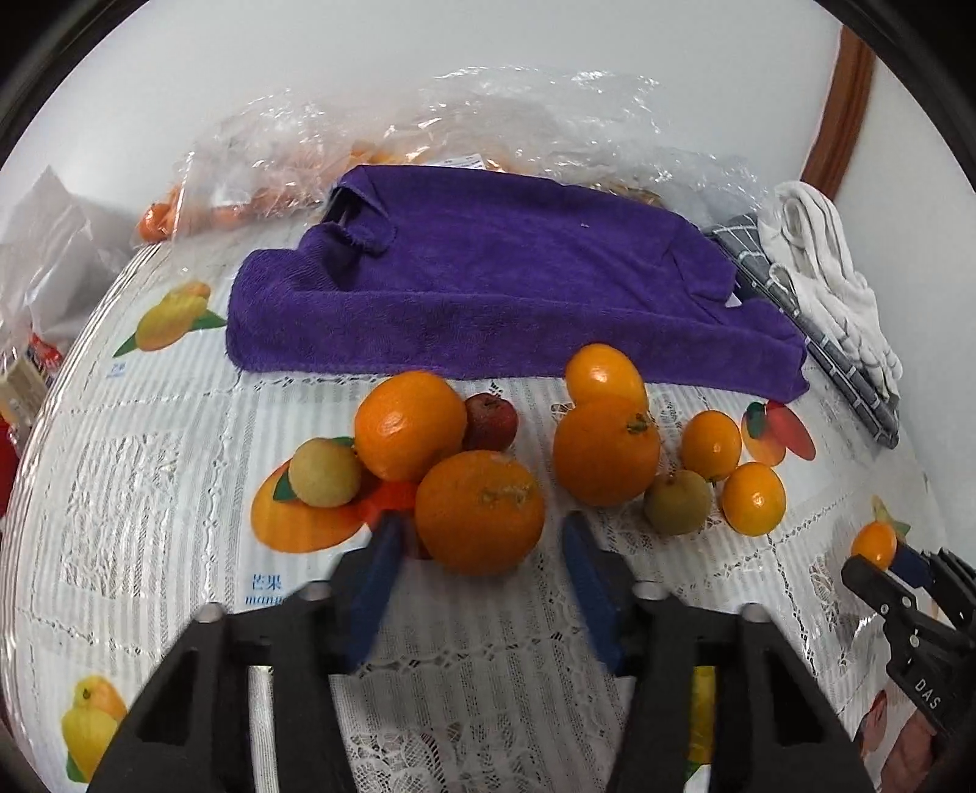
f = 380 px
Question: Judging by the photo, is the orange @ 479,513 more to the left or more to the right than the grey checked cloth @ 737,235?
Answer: Left

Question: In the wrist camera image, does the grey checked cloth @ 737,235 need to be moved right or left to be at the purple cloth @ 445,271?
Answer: Left

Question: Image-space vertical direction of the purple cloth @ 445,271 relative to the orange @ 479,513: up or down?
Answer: Up

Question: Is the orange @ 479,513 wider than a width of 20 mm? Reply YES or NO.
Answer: YES

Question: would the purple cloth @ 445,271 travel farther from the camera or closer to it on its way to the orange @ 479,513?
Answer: Closer

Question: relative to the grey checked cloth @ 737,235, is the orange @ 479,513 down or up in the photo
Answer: Down

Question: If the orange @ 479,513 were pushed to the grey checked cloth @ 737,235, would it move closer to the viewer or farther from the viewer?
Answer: Farther

